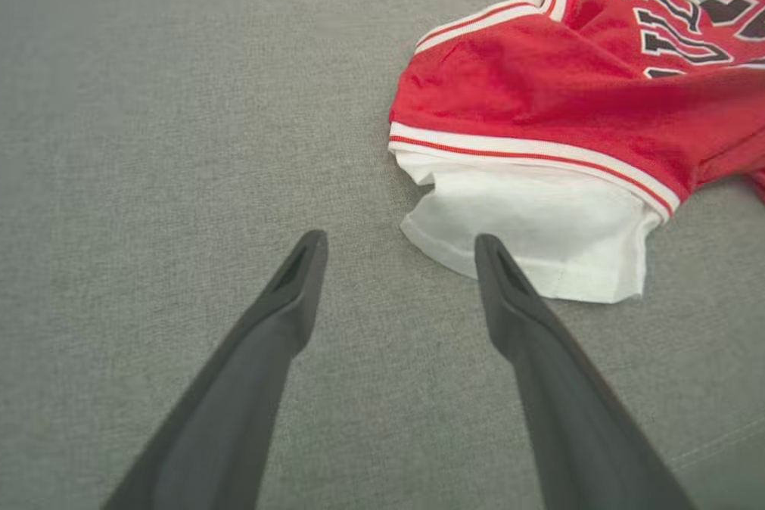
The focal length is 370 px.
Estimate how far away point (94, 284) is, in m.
0.167
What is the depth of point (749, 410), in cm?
17.8
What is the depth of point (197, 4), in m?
0.271
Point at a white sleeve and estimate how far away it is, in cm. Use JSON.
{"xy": [540, 230], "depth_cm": 16.8}
